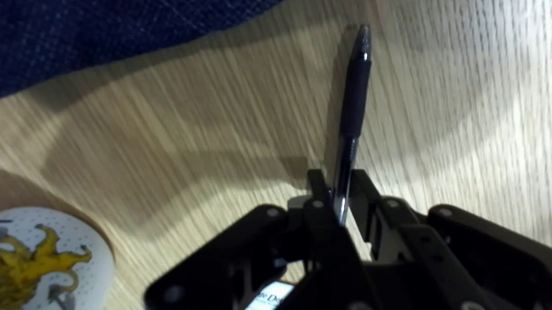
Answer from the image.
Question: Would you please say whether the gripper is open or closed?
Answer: The gripper is nearly closed, with its fingertips close together on either side of the slim object.

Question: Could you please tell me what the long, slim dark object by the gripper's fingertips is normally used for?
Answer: Writing

Question: Camera distance of the dark pen near [355, 94]? A rough figure will do.
Answer: 154 mm

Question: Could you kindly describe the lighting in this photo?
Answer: Moderate lighting with soft shadows

